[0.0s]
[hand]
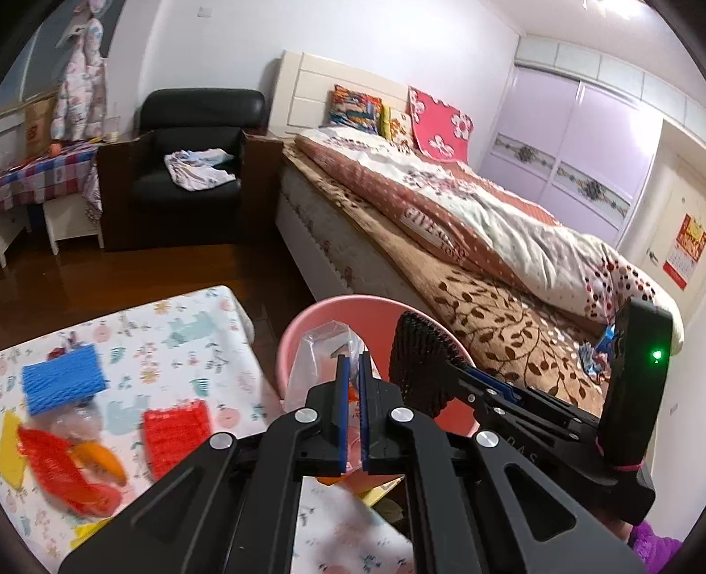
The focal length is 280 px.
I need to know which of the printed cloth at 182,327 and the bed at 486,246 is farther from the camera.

bed

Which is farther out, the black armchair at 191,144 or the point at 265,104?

point at 265,104

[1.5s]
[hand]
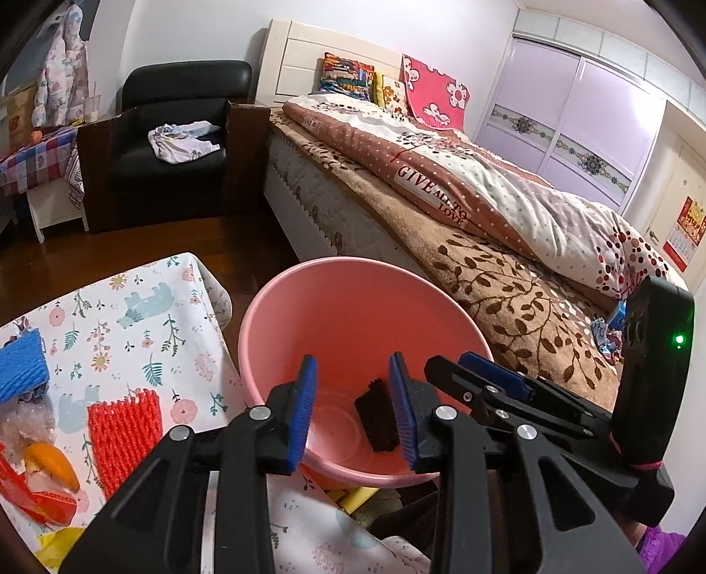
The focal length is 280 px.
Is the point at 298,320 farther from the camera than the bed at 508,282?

no

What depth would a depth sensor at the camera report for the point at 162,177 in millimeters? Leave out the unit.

874

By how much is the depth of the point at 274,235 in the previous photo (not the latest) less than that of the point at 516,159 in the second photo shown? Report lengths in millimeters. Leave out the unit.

821

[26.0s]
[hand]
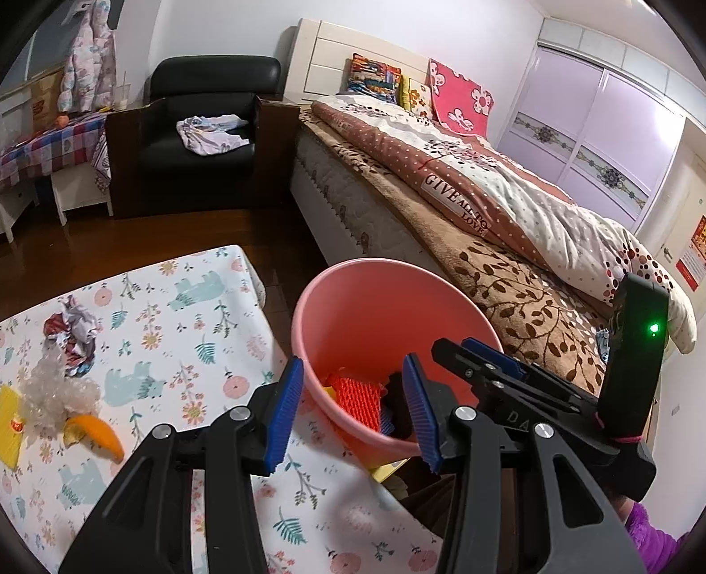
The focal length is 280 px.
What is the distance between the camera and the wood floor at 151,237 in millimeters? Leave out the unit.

950

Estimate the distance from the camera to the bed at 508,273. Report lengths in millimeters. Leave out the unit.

439

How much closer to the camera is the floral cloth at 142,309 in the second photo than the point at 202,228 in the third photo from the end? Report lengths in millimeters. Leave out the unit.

929

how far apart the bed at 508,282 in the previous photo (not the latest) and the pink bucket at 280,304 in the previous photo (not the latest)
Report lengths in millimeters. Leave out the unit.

350

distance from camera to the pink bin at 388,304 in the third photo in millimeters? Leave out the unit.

351

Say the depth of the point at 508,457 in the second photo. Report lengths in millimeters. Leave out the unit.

61

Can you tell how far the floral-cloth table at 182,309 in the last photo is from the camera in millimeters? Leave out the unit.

239

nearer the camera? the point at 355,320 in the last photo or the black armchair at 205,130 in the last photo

point at 355,320 in the last photo

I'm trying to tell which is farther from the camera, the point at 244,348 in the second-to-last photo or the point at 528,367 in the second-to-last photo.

point at 528,367 in the second-to-last photo

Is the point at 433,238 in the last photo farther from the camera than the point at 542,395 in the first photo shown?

yes

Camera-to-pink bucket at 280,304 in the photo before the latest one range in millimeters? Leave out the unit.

244

